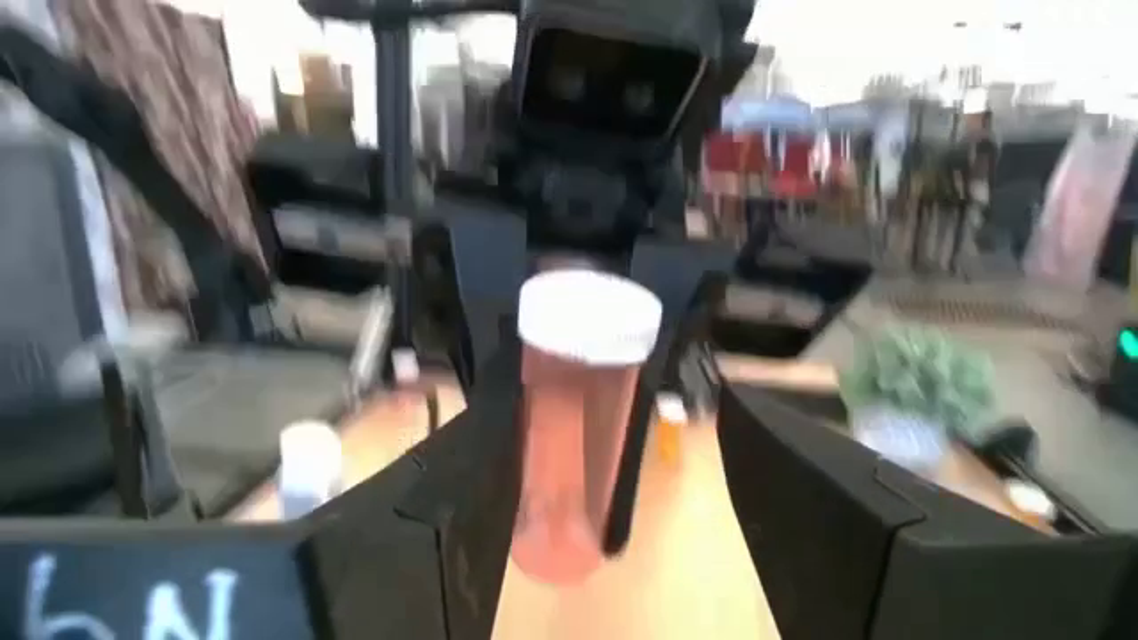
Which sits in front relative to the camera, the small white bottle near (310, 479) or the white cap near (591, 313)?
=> The white cap, by the look of it.
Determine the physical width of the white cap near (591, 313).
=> 2.6 cm, roughly.
